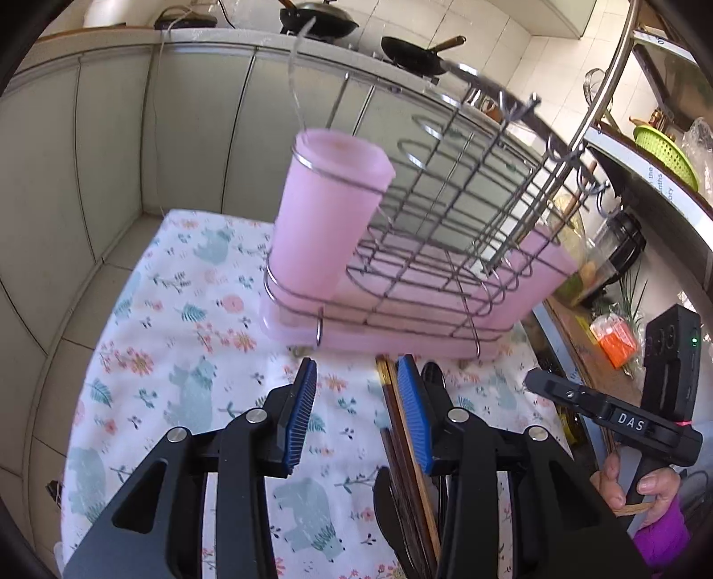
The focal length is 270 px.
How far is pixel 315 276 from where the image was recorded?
18.7cm

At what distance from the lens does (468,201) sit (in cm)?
101.0

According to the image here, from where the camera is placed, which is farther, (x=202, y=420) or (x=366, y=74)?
(x=366, y=74)

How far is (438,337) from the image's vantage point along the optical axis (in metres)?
0.26

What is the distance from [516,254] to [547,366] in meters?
0.36

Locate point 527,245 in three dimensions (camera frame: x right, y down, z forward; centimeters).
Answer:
(15.7, -4.4, 21.5)

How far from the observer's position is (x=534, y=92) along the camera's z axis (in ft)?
2.85

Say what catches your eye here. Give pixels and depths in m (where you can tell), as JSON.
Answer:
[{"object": "wire dish rack", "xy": [450, 209]}, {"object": "flowered tablecloth", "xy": [178, 338], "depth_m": 0.188}, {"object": "green basket", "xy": [664, 151]}, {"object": "blender jar", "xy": [619, 249]}, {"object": "tiled floor", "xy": [73, 373]}, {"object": "tall pink cup", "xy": [325, 209], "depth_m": 0.143}]

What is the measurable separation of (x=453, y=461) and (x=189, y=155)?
3.460 feet

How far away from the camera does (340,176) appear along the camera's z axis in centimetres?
12.6

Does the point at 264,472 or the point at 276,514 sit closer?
the point at 264,472

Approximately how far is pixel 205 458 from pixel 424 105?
38.32 inches

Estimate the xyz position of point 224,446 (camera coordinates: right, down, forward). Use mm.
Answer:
(-36, 42, 60)

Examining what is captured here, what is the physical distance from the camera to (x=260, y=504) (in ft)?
0.15

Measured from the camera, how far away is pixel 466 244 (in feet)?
3.87

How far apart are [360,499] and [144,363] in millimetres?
192

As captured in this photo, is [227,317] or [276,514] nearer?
[276,514]

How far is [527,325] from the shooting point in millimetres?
508
